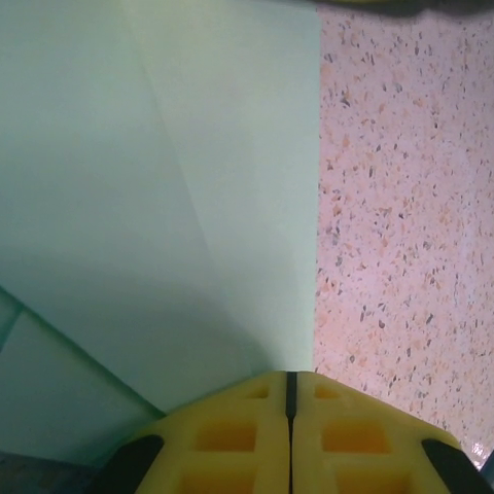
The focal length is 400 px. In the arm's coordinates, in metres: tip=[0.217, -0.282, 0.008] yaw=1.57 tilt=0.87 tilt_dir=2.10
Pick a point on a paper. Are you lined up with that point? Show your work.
Paper: pixel (46, 403)
Going straight down, the gripper lands at: (274, 386)
Error right in the picture ≈ -0.048 m
Error up in the picture ≈ 0.011 m (as if seen from straight overhead; perspective puts the point's pixel below the landing spot)
Picture right, in the arm's axes = (cos(yaw), sin(yaw)) = (cos(1.57), sin(1.57)) = (0.001, 1.000)
Picture up, in the arm's axes = (-sin(yaw), cos(yaw)) = (-1.000, 0.001)
Move = error right · picture right + error up · picture up = -0.048 · (0.001, 1.000) + 0.011 · (-1.000, 0.001) = (-0.011, -0.048) m
Goal = tip + move = (0.217, -0.282) + (-0.011, -0.048) = (0.206, -0.330) m
Distance to move = √((-0.011)² + (-0.048)²) = 0.049 m
Lined up (within 0.02 m)? 0.049 ≥ 0.02, so no
